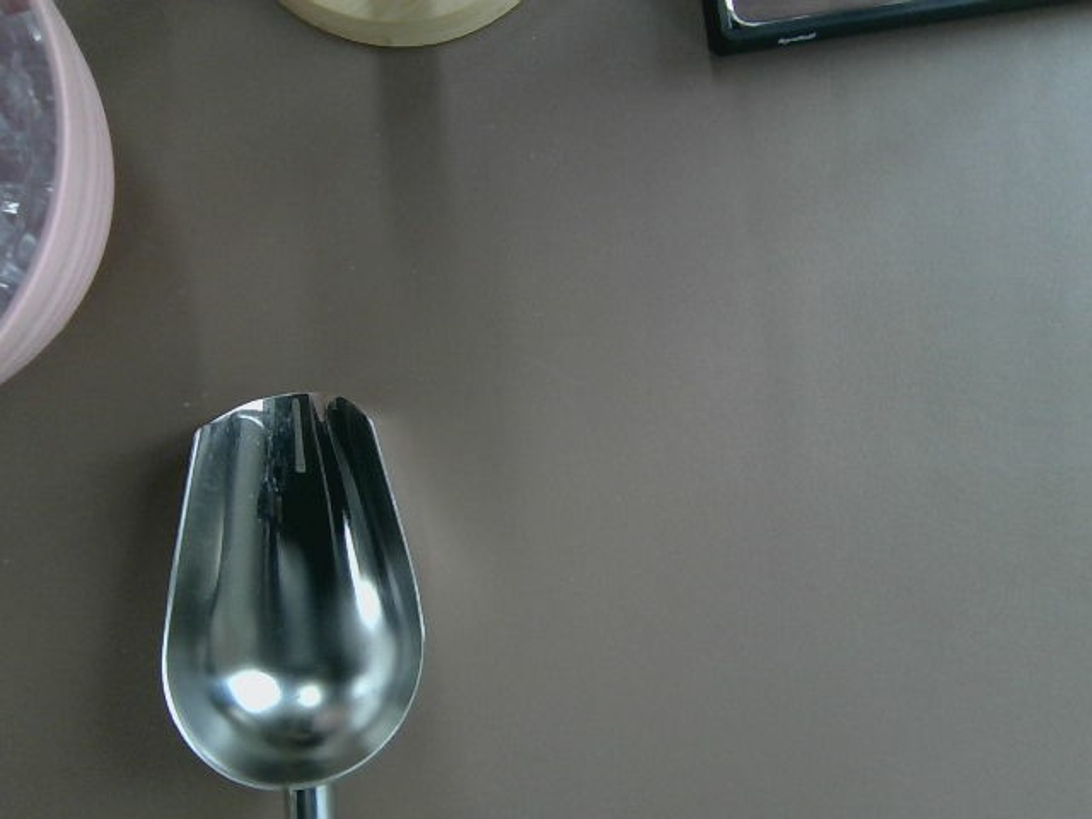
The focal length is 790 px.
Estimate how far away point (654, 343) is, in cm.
33.8
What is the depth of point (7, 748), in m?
0.328
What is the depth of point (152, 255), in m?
0.327
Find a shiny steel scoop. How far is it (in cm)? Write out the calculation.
Location: (294, 635)
Opposite edges: (169, 591), (420, 618)
Span in pixels = √((420 - 169)² + (618 - 591)²) = 252 px
Physical span ≈ 9.7 cm
Distance from the camera = focal length × physical span / span in pixels = 790 × 9.7 / 252 = 30.4 cm
